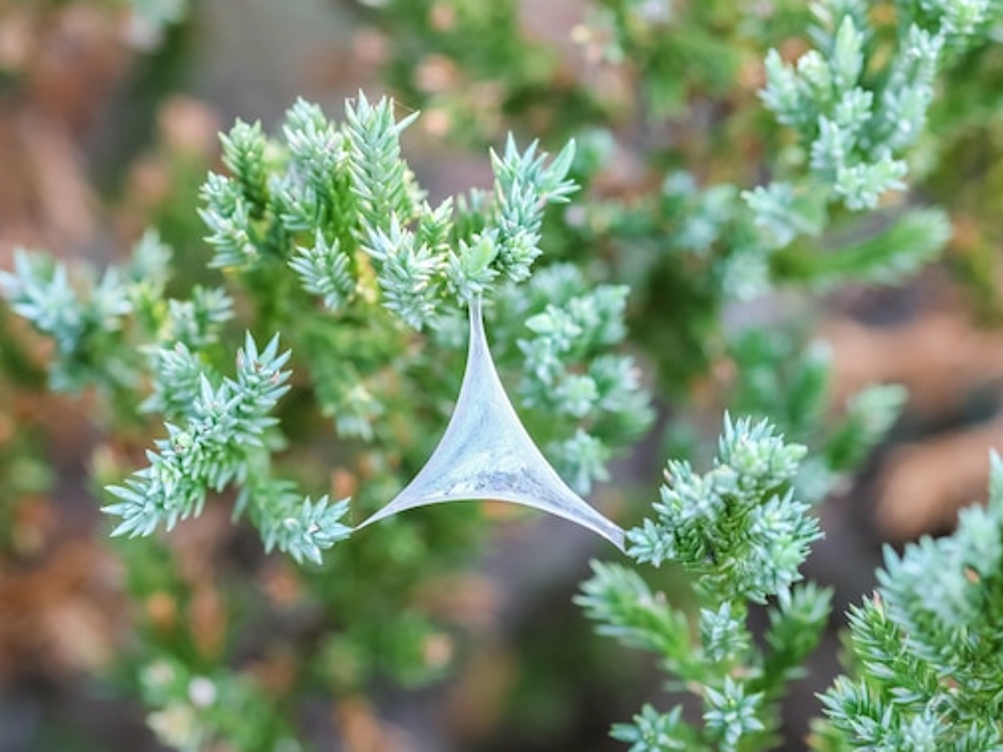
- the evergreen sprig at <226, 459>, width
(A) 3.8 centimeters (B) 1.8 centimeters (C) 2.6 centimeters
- A
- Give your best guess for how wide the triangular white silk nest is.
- 3.2 centimeters
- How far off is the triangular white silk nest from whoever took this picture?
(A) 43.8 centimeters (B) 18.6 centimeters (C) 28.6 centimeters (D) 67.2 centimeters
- C
